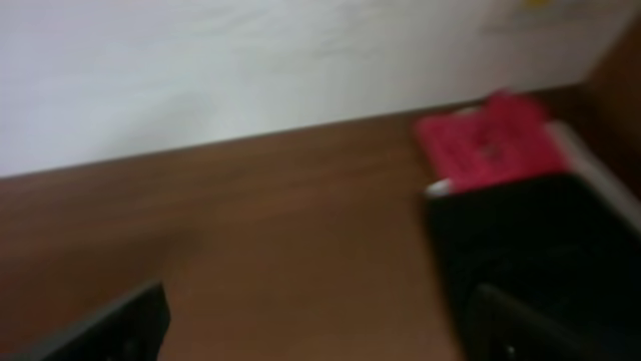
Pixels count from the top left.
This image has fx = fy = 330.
**In which direction, left or right, would the red garment near 488,146 need to slide to be horizontally centred in this wrist-camera image?**
left

**Quick one: left or right to back the gripper off from the black fabric near 531,237?**
left

**Say the robot moves its gripper 0.1 m forward in the direction it's pointing. Would the fingertips end up short of where they'd be level with the black fabric near 531,237?**
Yes

**Taking the red garment near 488,146 as the starting point, is the black fabric near 531,237 up or down in the frame?**
down

